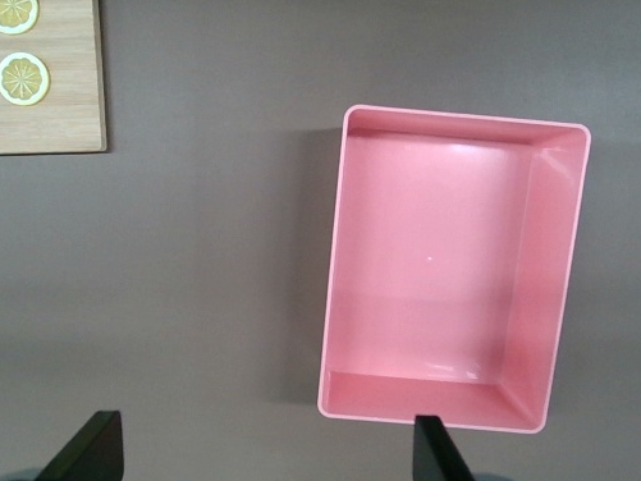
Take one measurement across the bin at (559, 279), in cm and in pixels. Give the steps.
True size: about 25.6 cm
Edge pixels: (330, 260), (567, 281)
Size in the image = sqrt((567 - 330)^2 + (281 - 260)^2) = 238 px
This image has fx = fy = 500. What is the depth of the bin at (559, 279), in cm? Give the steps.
Depth = focal length * true size / size in the image = 500 * 25.6 / 238 = 53.8 cm
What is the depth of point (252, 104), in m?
0.577
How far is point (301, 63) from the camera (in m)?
0.570
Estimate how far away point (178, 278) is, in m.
0.605
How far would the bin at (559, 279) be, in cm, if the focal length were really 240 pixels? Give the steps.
Depth = focal length * true size / size in the image = 240 * 25.6 / 238 = 25.8 cm
